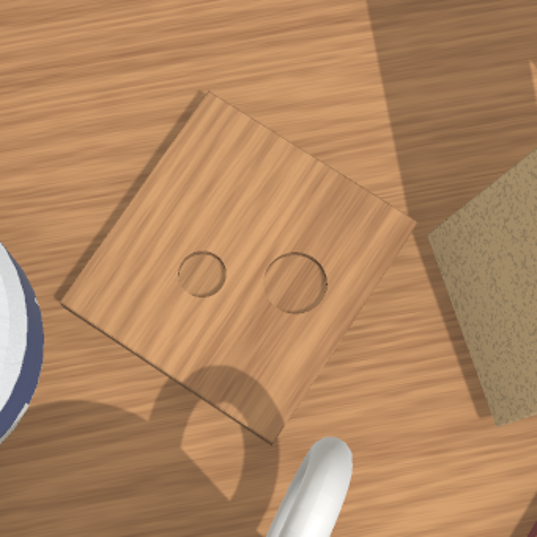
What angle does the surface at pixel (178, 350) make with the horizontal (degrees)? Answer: 0°
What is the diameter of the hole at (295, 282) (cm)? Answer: 1.9 cm
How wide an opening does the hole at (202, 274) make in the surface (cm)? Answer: 1.5 cm
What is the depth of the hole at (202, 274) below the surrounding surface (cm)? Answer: 0.4 cm
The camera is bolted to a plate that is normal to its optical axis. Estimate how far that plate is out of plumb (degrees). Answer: 76°
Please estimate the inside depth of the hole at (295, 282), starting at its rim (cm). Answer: 0.4 cm
